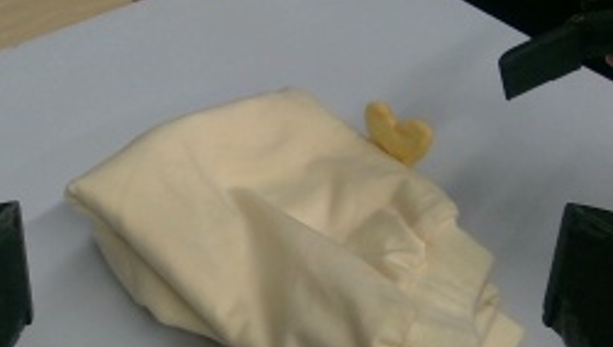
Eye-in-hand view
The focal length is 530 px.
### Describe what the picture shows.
A crumpled cream-coloured cloth lies on a pale surface with a small yellow heart-shaped object beside it, and dark gripper fingers are visible at the left and right edges.

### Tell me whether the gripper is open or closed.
Open, fingers wide apart

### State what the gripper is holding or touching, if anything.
The gripper doesn't appear to be holding or touching anything.

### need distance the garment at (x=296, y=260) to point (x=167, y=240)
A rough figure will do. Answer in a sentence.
As the crow flies, the garment at (x=296, y=260) to point (x=167, y=240) is 57 millimeters.

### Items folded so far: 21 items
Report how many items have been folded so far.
21 items have been folded so far.

